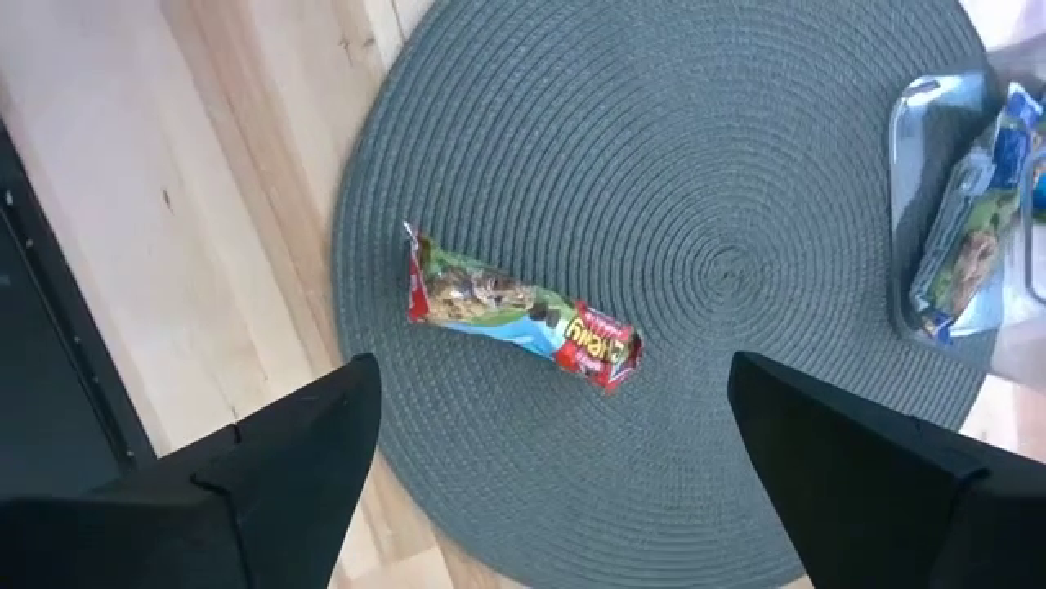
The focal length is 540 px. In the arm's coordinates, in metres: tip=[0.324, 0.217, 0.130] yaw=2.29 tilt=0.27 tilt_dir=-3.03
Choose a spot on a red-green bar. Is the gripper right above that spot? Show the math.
Red-green bar: pixel (520, 308)
Where the gripper would land: (504, 302)
Gap right in the image ≈ 0.007 m
Gap up in the image ≈ -0.003 m
Image right, in the arm's axes = (cos(yaw), sin(yaw)) = (cos(2.29), sin(2.29)) = (-0.659, 0.752)
Image up, in the arm's axes = (-sin(yaw), cos(yaw)) = (-0.752, -0.659)
Move = gap right × image right + gap up × image up = 0.007 × (-0.659, 0.752) + (-0.003) × (-0.752, -0.659) = (-0.002, 0.007) m
Goal = tip + move = (0.324, 0.217) + (-0.002, 0.007) = (0.322, 0.224) m
Distance to move = √((-0.002)² + 0.007²) = 0.007 m
Lined up (within 0.02 m)? 0.007 < 0.02, so yes
